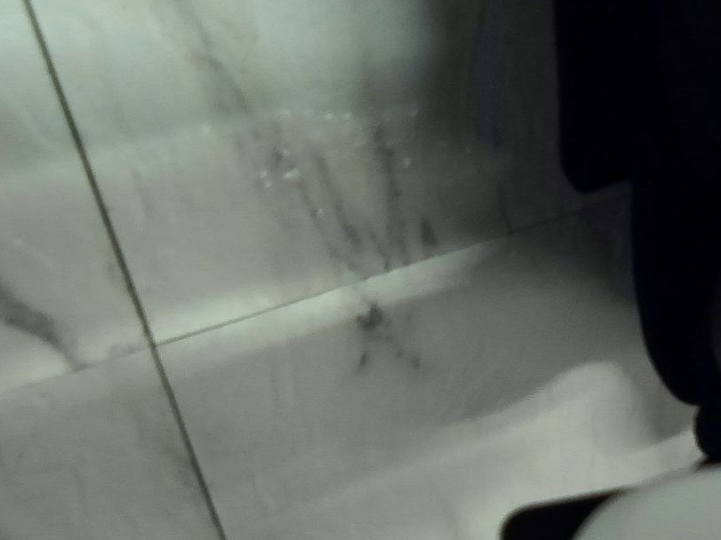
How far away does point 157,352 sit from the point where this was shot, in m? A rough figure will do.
0.18 metres
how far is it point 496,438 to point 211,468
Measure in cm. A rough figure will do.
7 centimetres
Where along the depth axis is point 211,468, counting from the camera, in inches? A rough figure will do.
8 inches
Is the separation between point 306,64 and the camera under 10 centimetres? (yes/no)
no
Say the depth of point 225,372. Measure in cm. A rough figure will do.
18 centimetres
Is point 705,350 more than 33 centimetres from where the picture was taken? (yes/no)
no
